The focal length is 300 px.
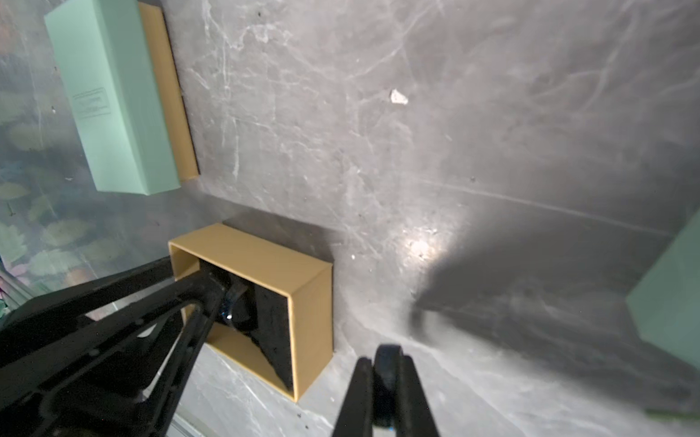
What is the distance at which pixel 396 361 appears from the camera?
0.094m

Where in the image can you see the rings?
(388,350)

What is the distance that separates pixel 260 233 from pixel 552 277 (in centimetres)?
12.3

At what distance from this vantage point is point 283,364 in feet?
0.451

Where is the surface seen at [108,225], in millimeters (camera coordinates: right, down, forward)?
(-187, 4, 254)

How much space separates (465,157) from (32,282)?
0.572m

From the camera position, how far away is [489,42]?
7.6cm

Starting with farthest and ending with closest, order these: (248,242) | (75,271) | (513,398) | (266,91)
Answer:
(75,271) → (248,242) → (266,91) → (513,398)

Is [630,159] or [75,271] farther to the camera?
[75,271]

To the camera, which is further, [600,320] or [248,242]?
[248,242]

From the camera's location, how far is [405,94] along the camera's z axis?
93mm

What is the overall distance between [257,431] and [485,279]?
0.643ft

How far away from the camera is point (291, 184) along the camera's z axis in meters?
0.132

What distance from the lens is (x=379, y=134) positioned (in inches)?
4.02

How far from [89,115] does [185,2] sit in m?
0.067

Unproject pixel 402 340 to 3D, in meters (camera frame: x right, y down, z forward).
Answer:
(0.022, 0.045, 0.122)

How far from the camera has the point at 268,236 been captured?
150 mm

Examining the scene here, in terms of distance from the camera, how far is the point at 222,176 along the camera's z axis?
156 millimetres
